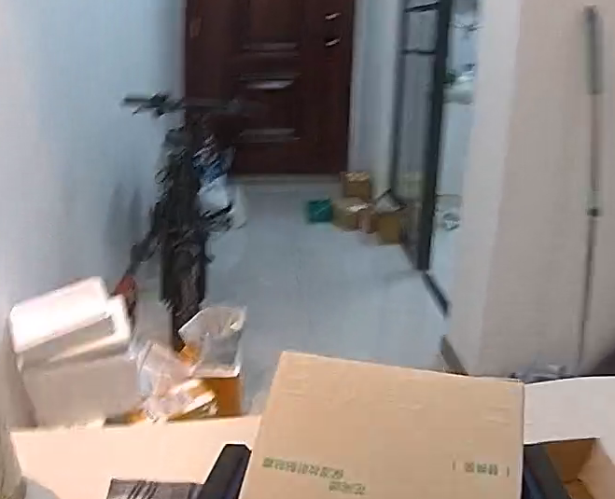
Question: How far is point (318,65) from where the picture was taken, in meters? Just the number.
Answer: 3.93

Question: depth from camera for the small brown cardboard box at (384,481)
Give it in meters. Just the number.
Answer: 0.10

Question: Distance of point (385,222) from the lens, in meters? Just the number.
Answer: 3.02

